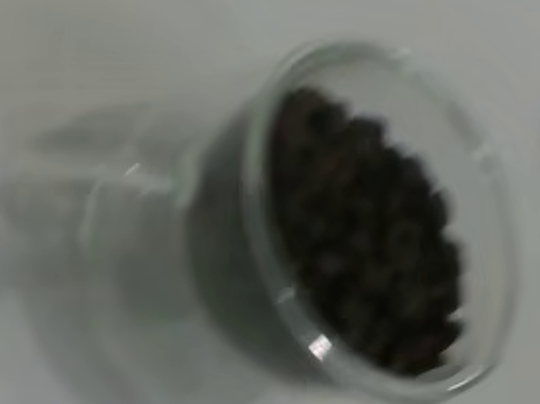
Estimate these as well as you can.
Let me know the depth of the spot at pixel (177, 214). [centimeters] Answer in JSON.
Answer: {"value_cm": 34.0}
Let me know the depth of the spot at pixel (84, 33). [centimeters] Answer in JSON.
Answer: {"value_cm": 33.8}
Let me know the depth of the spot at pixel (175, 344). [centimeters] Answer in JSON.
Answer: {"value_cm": 32.6}
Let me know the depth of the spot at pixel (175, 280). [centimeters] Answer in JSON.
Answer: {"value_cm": 33.2}
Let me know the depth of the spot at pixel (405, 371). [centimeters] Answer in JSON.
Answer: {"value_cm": 27.6}
